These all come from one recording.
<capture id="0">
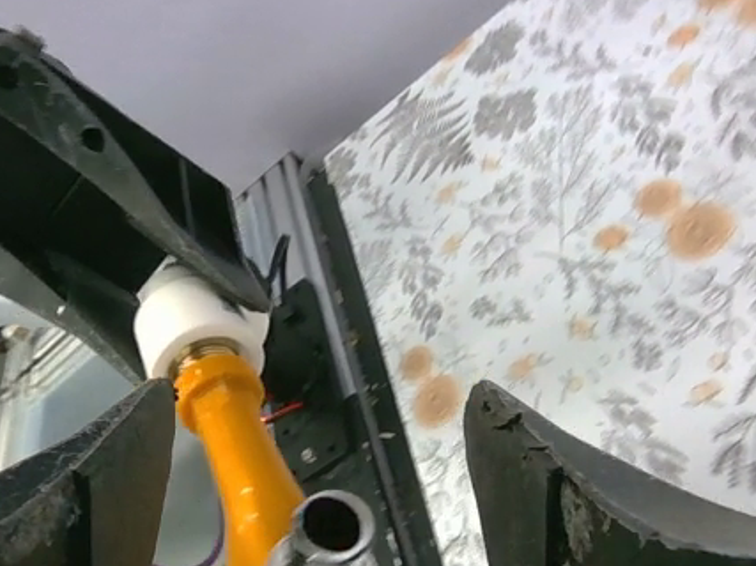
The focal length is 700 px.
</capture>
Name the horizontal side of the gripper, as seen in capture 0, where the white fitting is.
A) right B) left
B)
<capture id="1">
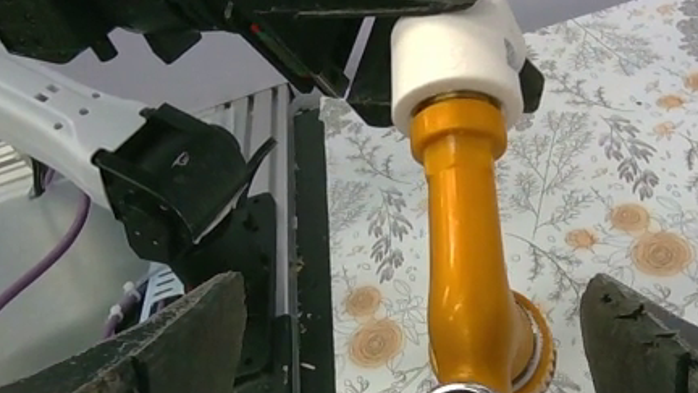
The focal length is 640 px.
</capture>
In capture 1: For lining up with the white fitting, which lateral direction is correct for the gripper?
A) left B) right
B)
